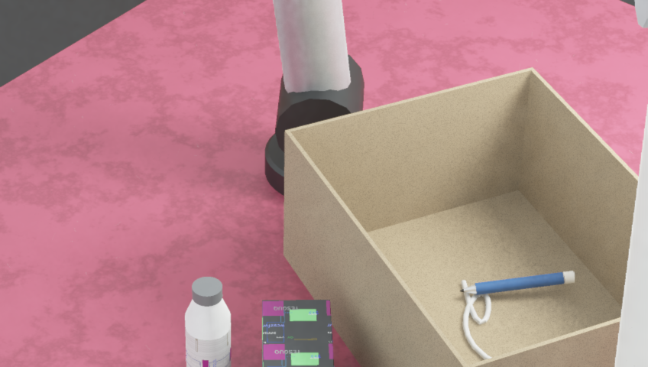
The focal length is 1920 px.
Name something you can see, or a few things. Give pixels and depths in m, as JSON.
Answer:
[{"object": "bottle", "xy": [208, 326], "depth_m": 1.886}]

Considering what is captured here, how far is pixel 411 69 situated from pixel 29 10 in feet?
4.694

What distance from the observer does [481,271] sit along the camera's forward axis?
2.099 metres

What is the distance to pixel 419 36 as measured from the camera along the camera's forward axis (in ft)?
8.120

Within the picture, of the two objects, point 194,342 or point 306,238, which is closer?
point 194,342

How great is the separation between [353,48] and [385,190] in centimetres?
37.3

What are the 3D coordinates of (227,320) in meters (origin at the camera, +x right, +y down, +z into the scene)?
(-0.096, 0.136, 1.897)

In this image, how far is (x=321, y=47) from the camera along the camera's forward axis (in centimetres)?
209.0

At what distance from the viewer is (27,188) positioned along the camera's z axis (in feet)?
7.230

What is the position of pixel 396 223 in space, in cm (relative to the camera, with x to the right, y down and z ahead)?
(8.2, 4.5, 216.1)

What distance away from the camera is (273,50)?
2.442m

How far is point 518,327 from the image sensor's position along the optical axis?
202.7 cm

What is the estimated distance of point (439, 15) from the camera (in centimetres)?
251.5

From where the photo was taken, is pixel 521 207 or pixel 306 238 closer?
pixel 306 238

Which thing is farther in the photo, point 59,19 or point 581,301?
point 59,19

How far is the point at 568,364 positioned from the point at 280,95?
0.551 m

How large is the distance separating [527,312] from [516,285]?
3.1 cm

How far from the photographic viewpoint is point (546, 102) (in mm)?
2099
